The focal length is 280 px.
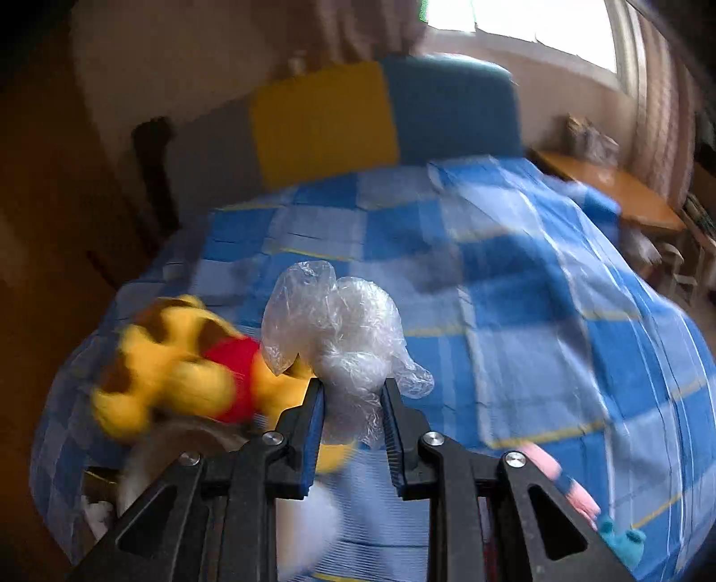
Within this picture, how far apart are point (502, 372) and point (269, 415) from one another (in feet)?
0.859

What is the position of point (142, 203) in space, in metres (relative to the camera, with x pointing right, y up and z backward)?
(-1.001, 0.525, -0.959)

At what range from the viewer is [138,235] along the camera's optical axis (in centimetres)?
102.2

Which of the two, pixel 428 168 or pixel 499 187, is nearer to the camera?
pixel 499 187

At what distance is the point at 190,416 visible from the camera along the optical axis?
0.153 meters

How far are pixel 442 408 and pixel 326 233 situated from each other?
376 mm

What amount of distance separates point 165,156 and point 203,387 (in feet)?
2.995

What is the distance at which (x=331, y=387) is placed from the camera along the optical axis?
10.7 centimetres

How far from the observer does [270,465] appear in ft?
0.225

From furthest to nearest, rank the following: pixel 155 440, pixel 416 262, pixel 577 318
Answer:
1. pixel 416 262
2. pixel 577 318
3. pixel 155 440

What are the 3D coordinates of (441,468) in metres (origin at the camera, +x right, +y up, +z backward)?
(0.025, -0.043, -0.064)

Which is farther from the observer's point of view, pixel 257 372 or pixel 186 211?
pixel 186 211

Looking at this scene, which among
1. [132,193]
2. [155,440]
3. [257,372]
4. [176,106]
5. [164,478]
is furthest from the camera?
[132,193]

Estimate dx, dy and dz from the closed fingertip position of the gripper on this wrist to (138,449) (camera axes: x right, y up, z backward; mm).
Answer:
(-149, -58, -2)

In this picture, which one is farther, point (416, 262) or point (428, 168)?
point (428, 168)

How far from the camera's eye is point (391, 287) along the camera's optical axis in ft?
1.395

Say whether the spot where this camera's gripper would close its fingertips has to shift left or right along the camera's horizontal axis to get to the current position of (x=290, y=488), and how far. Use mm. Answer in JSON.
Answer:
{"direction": "left", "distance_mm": 18}

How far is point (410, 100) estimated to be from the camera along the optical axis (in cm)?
52.7

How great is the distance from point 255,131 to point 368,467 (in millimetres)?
796

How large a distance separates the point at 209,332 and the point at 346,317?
168 millimetres

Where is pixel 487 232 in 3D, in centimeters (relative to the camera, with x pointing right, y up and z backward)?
(21.5, 12.9, -38.7)

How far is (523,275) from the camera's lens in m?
0.341

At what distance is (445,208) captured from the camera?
46.4cm

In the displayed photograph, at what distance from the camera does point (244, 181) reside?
2.255 feet

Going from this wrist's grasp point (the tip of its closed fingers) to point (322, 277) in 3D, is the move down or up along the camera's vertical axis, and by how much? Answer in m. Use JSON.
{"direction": "up", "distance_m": 0.052}

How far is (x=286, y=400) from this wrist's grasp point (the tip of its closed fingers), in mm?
103

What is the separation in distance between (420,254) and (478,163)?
34.4cm
